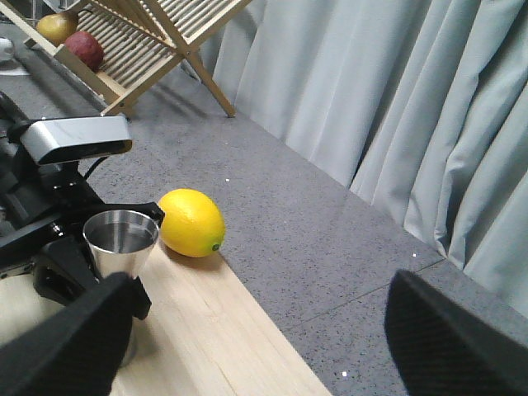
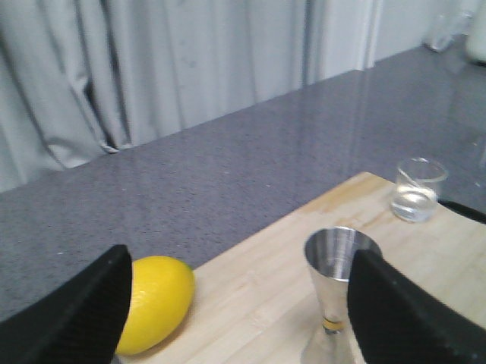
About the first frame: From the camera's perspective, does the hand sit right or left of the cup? right
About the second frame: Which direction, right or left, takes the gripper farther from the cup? left
